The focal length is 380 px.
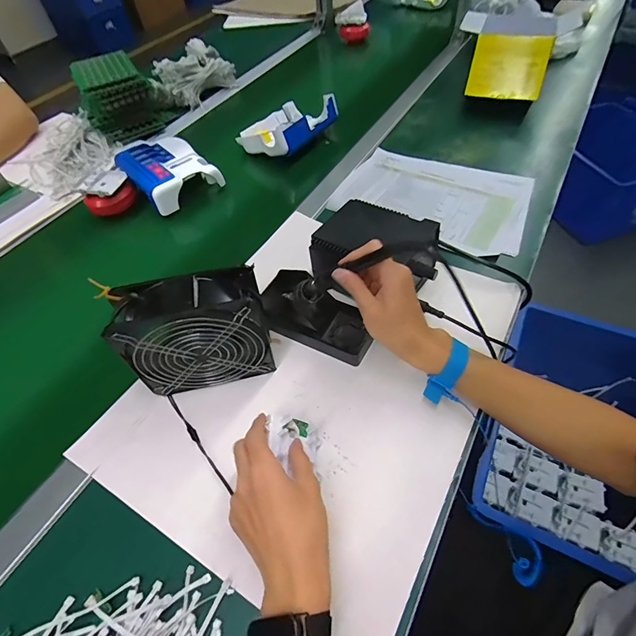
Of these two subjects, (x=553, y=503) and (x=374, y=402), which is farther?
(x=553, y=503)

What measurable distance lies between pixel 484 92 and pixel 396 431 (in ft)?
2.52

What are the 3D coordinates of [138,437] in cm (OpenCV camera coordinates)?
(-20.7, 13.8, 44.5)

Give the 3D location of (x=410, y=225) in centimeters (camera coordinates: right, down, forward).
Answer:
(12.5, -12.5, 51.9)

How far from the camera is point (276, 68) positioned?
3.983ft

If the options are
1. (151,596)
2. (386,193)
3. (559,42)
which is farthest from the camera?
(559,42)

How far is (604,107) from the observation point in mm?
1336

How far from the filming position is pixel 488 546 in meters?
0.50

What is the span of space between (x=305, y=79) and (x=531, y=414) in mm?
1264

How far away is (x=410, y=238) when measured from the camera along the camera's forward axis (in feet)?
1.70

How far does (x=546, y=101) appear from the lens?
2.562 ft

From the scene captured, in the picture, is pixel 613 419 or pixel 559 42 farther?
pixel 559 42

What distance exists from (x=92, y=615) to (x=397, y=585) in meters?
0.28

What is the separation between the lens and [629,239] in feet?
4.22

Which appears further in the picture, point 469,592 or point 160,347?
point 469,592

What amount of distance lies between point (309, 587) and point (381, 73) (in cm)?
151.7

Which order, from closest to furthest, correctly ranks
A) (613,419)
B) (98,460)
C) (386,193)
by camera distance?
(613,419) < (98,460) < (386,193)

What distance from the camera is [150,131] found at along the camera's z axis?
0.88 meters

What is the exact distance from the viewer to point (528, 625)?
44.6cm

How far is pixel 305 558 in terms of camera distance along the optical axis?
297mm

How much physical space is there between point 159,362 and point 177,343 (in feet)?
0.12

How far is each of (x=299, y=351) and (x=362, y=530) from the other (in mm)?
218

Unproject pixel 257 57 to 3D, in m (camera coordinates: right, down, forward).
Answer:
(-0.201, -0.863, 1.272)
